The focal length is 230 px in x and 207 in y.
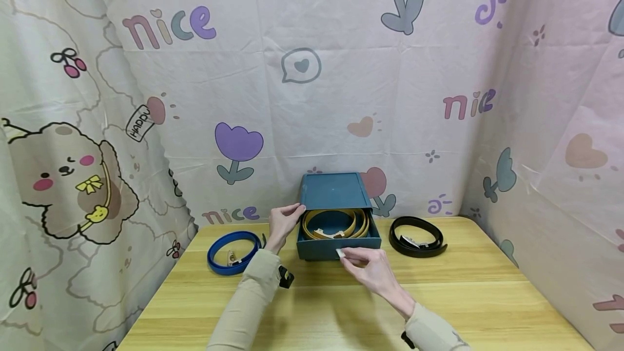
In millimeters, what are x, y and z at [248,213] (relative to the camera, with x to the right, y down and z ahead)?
(-256, 160, 826)

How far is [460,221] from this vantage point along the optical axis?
32.31 inches

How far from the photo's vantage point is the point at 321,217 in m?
0.644

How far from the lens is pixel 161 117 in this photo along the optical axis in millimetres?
623

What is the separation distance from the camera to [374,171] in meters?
0.757

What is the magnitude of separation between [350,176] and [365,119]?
0.647 ft

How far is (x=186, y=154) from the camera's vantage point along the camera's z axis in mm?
689

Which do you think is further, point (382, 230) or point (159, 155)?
point (382, 230)

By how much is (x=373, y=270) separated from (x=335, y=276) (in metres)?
0.264

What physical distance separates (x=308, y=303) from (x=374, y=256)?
0.894ft

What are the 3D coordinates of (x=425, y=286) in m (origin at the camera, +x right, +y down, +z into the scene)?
(0.279, 0.322, 0.584)

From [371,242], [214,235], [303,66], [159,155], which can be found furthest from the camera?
[214,235]

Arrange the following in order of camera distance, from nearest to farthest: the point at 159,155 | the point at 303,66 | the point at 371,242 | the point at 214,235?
1. the point at 371,242
2. the point at 303,66
3. the point at 159,155
4. the point at 214,235

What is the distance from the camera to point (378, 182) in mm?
775

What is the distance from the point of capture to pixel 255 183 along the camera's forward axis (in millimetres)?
763

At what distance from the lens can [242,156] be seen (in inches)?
27.79

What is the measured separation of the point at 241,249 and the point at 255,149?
1.165 feet

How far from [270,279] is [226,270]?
12.57 inches

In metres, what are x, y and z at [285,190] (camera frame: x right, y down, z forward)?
(-0.114, 0.063, 0.785)

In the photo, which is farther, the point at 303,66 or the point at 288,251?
the point at 288,251

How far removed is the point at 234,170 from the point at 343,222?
392 millimetres

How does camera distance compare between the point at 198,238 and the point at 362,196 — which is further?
the point at 198,238

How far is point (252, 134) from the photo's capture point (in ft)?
2.209
